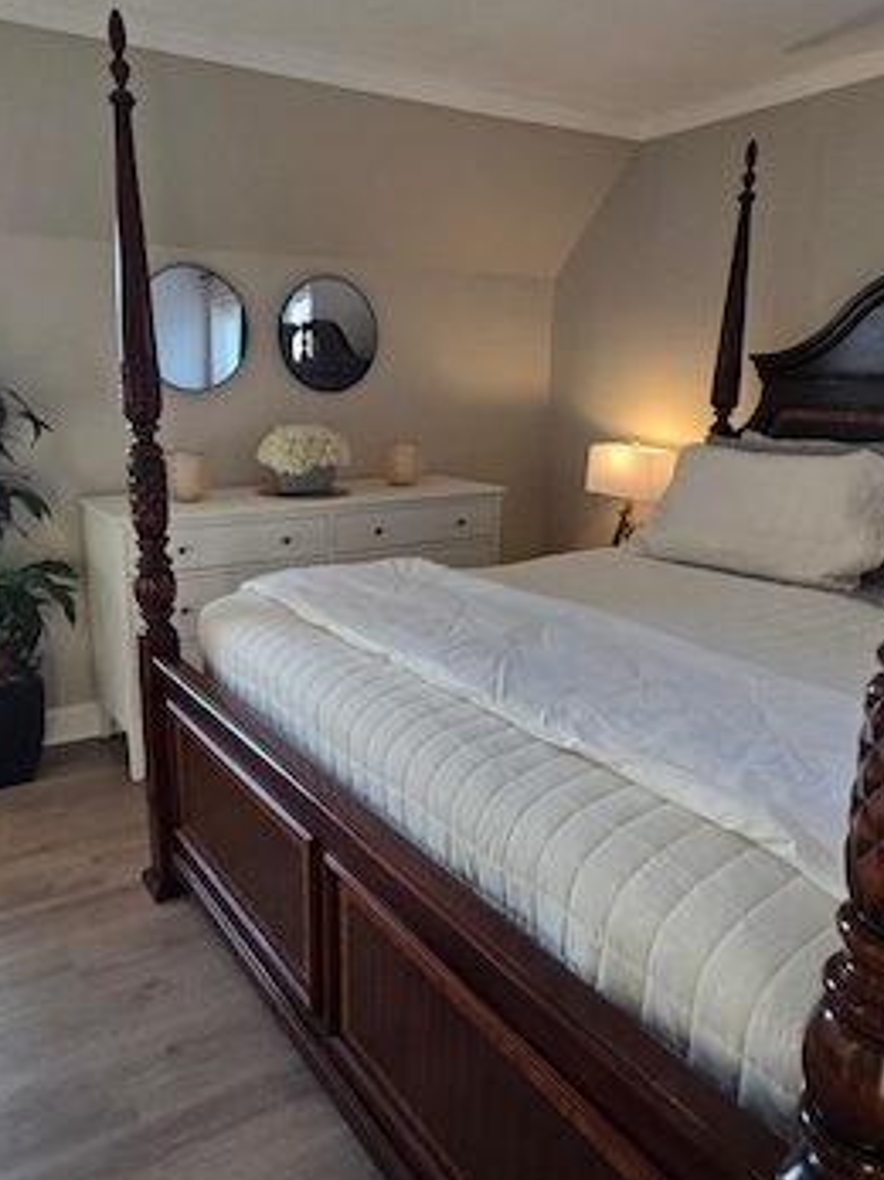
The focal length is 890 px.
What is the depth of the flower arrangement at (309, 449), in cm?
334.8
